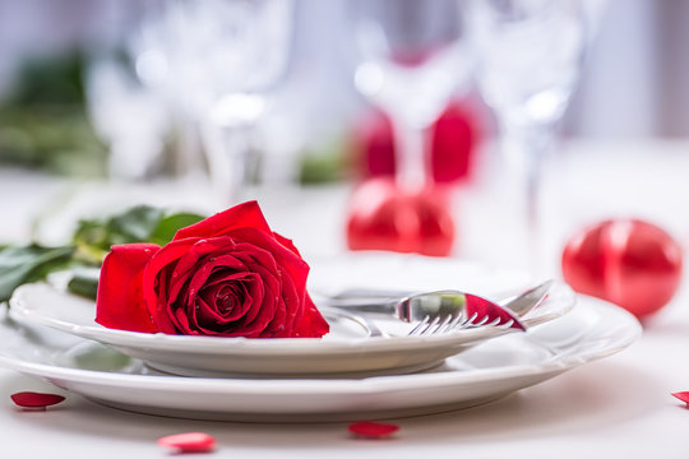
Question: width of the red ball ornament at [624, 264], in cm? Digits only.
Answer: 6.2

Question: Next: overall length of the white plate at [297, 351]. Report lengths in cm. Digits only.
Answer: 20.1

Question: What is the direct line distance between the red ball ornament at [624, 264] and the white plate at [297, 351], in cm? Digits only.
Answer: 29.5

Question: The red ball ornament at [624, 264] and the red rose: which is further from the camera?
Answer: red ball ornament

